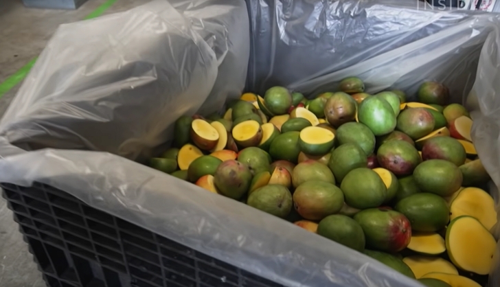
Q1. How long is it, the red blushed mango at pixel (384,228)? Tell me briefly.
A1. Roughly 0.096 meters at its longest.

